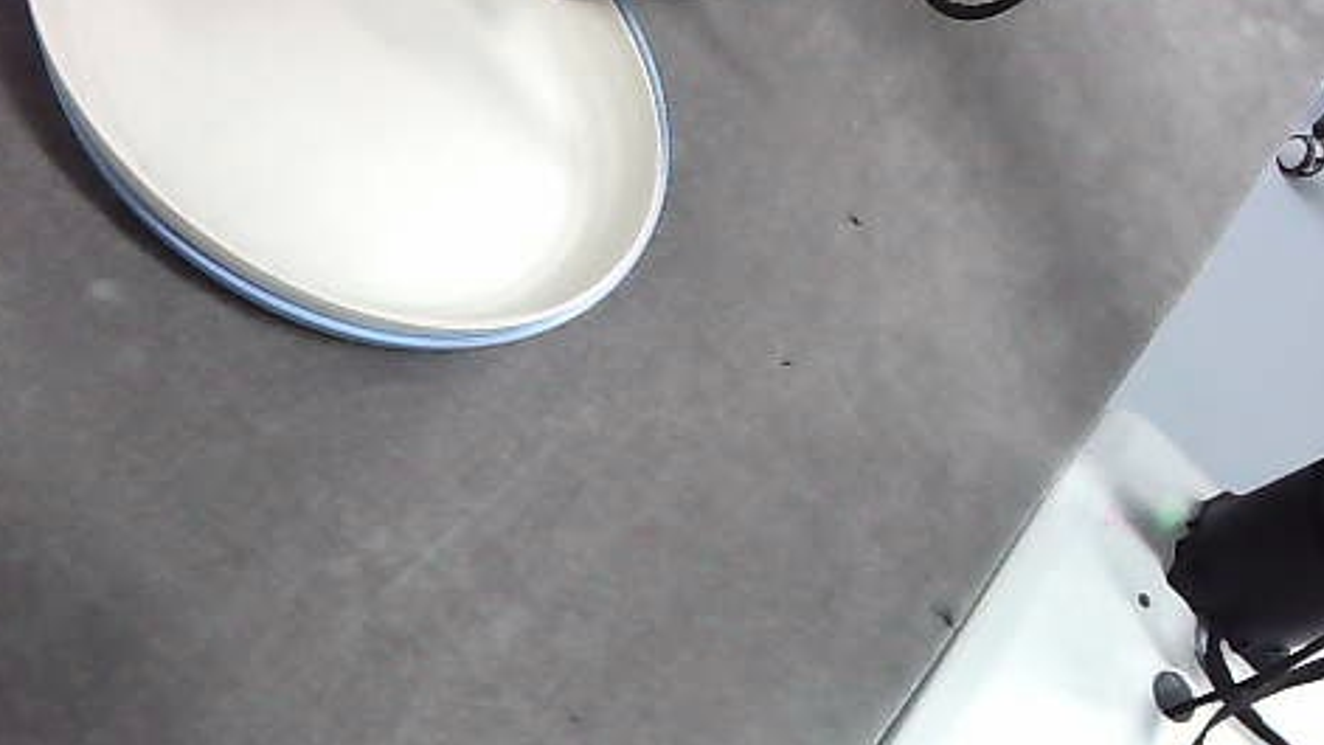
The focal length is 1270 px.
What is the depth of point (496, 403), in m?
0.402
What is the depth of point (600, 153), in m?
0.439
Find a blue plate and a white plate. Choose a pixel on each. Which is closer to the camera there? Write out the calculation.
Blue plate: at (184, 245), depth ≈ 35.6 cm
White plate: at (338, 91), depth ≈ 41.0 cm
Comparison: 35.6 < 41.0
Answer: blue plate
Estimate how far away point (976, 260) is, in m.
0.525
